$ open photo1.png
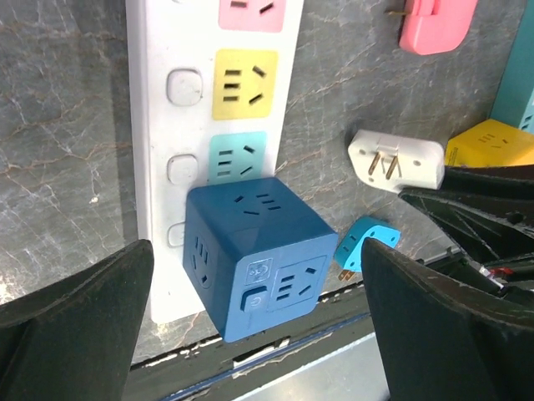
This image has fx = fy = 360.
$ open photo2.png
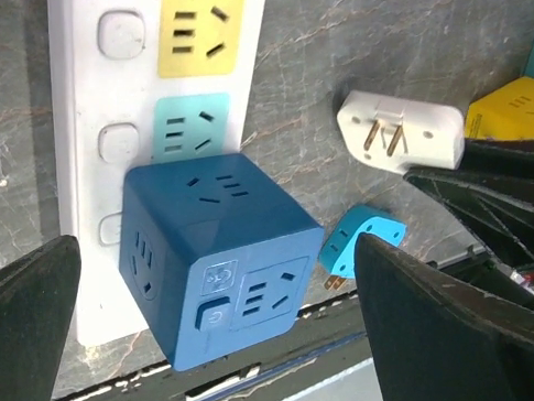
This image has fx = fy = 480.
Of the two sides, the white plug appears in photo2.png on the right.
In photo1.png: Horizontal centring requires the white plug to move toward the left.
